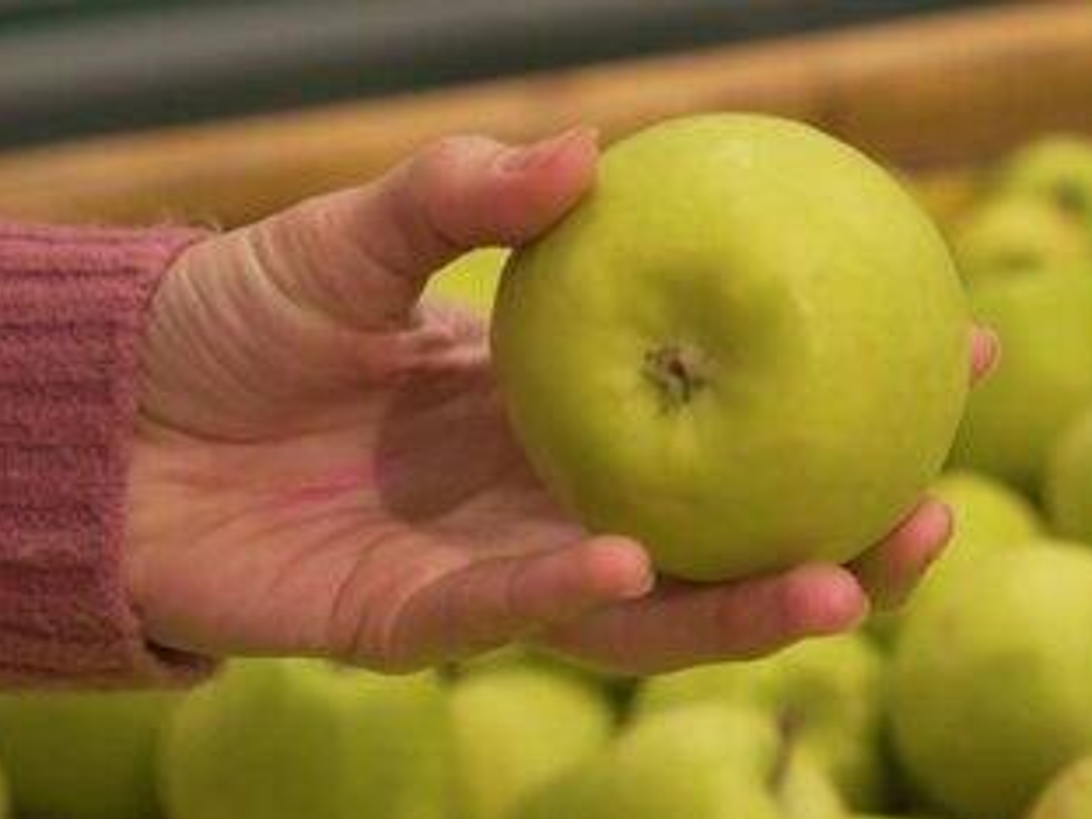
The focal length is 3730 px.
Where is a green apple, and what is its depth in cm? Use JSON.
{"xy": [736, 348], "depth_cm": 63.0}
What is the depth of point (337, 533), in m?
0.700
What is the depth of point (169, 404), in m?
0.702
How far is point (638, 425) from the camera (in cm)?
62.8
